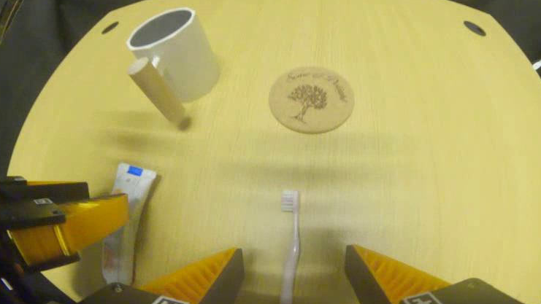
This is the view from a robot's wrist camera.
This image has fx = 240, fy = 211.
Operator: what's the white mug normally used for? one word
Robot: drinking
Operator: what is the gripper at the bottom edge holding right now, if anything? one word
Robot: nothing
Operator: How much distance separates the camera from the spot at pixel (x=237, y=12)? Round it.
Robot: About 36cm.
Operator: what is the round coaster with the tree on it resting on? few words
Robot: on the table
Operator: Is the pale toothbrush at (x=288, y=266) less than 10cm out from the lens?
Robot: No.
